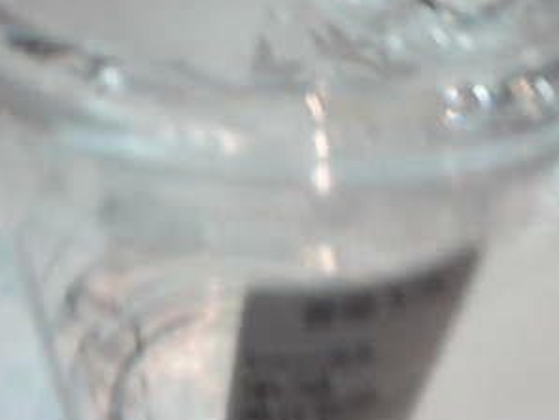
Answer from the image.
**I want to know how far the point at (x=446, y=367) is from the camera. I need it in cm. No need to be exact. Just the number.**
19

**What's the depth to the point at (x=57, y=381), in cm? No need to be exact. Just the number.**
18

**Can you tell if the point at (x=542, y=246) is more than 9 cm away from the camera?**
Yes.

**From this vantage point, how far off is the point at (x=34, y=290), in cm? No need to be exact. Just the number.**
19

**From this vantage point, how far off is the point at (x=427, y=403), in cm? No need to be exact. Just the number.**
18

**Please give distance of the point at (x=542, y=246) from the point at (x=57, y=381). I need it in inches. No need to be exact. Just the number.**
5

